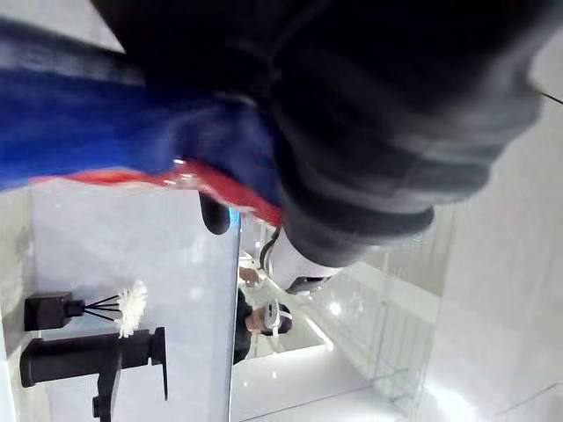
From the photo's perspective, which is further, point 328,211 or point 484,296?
point 484,296

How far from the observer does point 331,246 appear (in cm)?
9.2

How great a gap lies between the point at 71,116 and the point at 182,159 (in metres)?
0.048

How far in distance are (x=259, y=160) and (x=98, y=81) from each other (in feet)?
0.158

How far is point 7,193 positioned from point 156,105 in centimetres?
40.0

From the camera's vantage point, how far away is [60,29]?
31.4 centimetres

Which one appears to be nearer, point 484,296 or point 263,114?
point 263,114

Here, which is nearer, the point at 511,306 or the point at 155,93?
the point at 155,93

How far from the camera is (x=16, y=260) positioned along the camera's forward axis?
13.21 inches

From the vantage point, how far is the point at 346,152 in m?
0.059

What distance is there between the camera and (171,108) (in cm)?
7.3

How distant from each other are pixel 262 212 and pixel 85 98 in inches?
2.80

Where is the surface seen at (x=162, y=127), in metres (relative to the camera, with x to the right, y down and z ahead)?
(-0.037, -0.027, 0.077)

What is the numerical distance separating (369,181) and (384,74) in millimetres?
22

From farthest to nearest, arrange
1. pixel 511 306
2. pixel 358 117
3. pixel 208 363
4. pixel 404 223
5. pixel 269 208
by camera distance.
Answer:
pixel 511 306
pixel 208 363
pixel 269 208
pixel 404 223
pixel 358 117

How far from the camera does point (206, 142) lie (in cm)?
8.6

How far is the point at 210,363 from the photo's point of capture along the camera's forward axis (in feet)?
1.658

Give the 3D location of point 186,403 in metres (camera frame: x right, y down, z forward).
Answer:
(-0.195, 0.347, 0.499)

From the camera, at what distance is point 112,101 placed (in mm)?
65

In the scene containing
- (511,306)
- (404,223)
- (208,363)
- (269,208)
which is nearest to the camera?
(404,223)

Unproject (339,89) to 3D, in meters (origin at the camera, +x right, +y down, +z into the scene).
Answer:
(0.010, -0.026, 0.053)

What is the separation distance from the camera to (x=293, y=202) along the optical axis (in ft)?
0.252

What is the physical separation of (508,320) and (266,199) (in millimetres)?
1018
